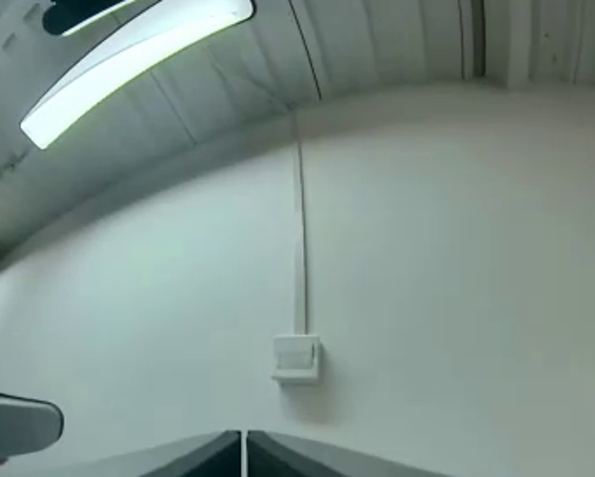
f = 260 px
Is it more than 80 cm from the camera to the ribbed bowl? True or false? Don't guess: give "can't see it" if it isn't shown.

can't see it

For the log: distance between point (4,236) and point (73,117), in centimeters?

246.0 cm

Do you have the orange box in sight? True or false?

false

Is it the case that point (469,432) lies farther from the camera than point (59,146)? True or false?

false

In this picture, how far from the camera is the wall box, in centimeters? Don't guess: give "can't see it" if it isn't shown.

44.3 cm

